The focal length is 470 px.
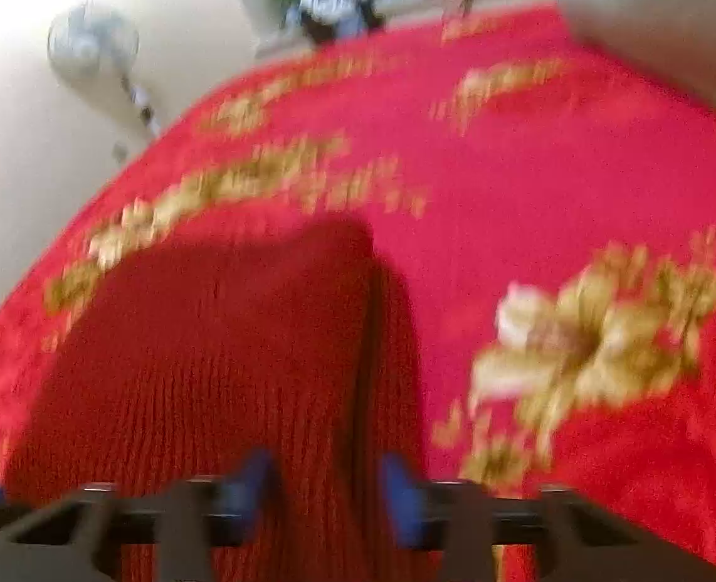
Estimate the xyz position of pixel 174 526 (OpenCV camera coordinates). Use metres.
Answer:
(-0.032, 0.040, 0.070)

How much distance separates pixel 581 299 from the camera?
29.5 cm

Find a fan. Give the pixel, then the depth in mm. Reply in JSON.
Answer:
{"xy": [93, 46], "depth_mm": 1603}

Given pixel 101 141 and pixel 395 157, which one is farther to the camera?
pixel 101 141

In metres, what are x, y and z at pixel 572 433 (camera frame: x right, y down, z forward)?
(0.116, 0.072, 0.225)

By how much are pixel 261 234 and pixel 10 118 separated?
171.7 centimetres

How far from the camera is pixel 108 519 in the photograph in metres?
0.069

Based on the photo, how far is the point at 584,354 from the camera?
261 millimetres

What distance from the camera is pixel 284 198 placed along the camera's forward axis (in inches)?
22.55

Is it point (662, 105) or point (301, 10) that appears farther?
point (301, 10)

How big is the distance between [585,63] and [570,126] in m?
0.315

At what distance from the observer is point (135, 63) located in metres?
1.867

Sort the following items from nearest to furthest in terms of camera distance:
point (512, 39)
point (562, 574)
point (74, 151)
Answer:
point (562, 574) → point (512, 39) → point (74, 151)

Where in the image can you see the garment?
[219,366]

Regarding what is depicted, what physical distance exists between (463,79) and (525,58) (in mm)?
166

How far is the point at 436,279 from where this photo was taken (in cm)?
35.6

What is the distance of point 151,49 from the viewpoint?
1877 mm

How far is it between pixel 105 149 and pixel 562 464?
7.582ft

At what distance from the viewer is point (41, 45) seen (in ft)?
5.139
